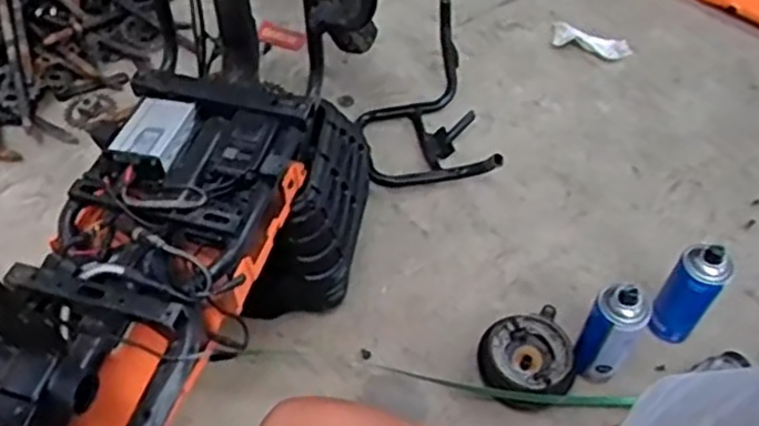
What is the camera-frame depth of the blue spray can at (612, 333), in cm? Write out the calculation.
Edges: (636, 285), (581, 375)
Actual size parallel to the image plane: about 13.3 cm
Size in pixels = sqrt((636 - 581)^2 + (375 - 285)^2) = 105 px
Focal length: about 760 px
Depth = focal length * actual size / size in pixels = 760 * 13.3 / 105 = 96.3 cm
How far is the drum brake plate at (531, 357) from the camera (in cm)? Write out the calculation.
Edges: (543, 305), (543, 408)
Actual size parallel to the image plane: about 13.6 cm
Size in pixels = 408 - 305 = 103 px
Depth = focal length * actual size / size in pixels = 760 * 13.6 / 103 = 100.3 cm
